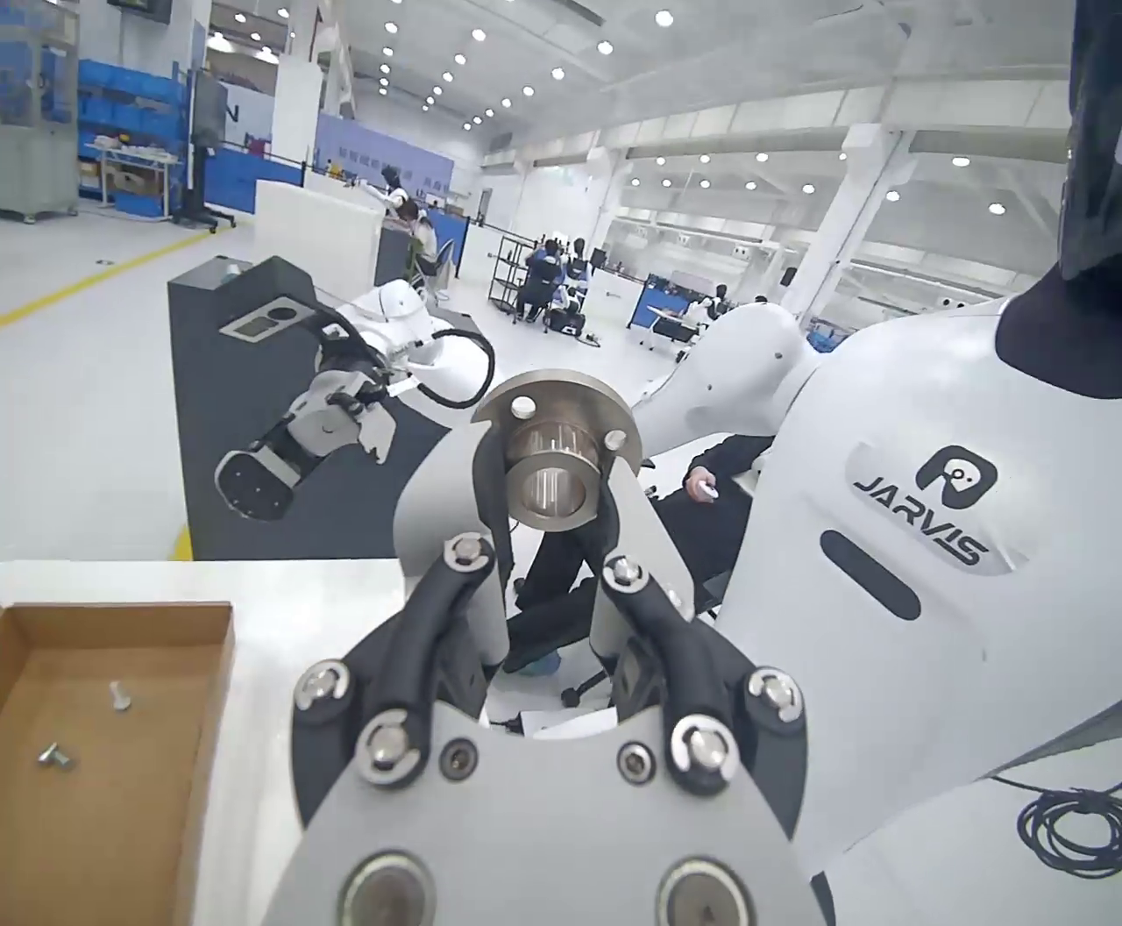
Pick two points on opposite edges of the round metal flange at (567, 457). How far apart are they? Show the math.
True size ≈ 5.2 cm
Edges: (535, 371), (591, 521)
Size in pixels = √((591 − 535)² + (521 − 371)²) = 160 px
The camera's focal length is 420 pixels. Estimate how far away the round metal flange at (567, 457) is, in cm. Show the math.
Depth = focal length × true size / size in pixels = 420 × 5.2 / 160 = 13.7 cm
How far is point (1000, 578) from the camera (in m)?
0.19
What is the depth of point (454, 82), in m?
5.95
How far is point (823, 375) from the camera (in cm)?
32.1
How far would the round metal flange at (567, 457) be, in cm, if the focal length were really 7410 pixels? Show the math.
Depth = focal length × true size / size in pixels = 7410 × 5.2 / 160 = 240.8 cm
